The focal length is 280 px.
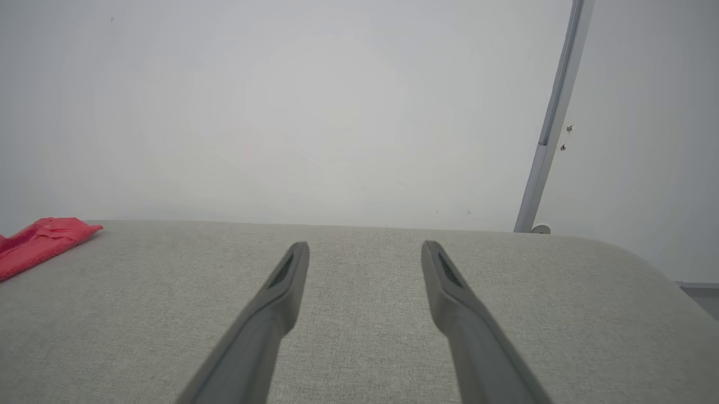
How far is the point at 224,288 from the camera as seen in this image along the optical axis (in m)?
0.305

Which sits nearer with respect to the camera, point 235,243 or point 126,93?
point 235,243

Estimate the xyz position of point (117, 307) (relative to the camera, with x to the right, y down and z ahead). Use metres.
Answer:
(-0.256, 0.114, 0.285)

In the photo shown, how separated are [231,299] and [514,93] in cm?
53.4

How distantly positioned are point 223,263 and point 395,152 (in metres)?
0.353

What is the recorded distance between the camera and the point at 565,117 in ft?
1.671

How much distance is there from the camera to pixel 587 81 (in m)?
0.480

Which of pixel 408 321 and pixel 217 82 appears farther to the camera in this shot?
pixel 217 82

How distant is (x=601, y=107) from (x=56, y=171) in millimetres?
1143

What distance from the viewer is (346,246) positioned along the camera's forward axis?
37.3 cm

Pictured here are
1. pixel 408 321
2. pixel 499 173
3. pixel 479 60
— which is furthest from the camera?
pixel 499 173

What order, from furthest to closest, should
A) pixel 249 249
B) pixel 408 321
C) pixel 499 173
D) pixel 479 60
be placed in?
pixel 499 173
pixel 479 60
pixel 249 249
pixel 408 321

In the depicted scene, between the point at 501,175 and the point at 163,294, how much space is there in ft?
1.900

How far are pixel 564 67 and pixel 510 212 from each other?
0.934 ft

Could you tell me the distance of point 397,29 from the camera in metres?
0.442

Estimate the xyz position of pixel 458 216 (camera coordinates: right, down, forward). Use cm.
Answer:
(21.7, 3.6, 59.7)

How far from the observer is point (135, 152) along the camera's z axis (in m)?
0.564

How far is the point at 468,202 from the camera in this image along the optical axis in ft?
1.901

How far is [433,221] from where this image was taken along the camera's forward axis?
1.983ft

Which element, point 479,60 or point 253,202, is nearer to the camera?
point 479,60

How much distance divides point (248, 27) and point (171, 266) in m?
0.386

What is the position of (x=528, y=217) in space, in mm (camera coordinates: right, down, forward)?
(368, 38, 593)

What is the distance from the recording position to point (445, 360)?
230 mm
